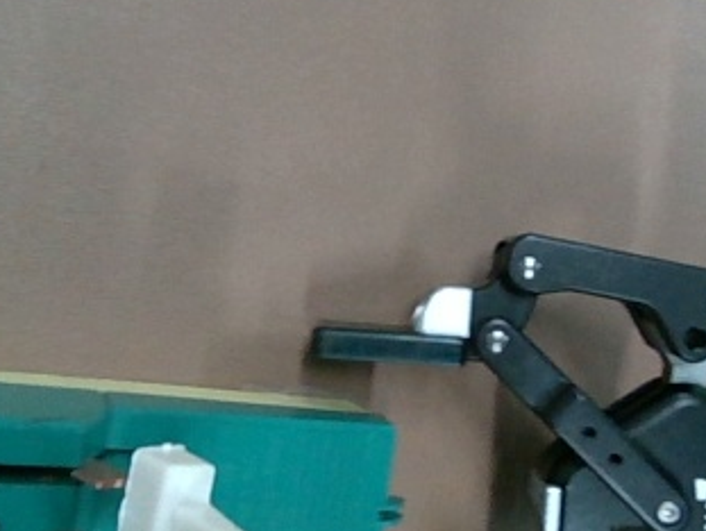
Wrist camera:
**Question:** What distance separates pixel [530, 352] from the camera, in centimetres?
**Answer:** It's 20.9 centimetres away.

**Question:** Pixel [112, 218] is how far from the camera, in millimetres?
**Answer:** Pixel [112, 218] sits about 211 millimetres away.

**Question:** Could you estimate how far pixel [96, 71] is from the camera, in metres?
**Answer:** Its depth is about 0.208 metres.

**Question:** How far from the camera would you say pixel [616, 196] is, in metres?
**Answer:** I'd estimate 0.271 metres.

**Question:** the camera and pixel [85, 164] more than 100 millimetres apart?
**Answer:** Yes.

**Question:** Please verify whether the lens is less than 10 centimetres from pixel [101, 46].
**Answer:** No.

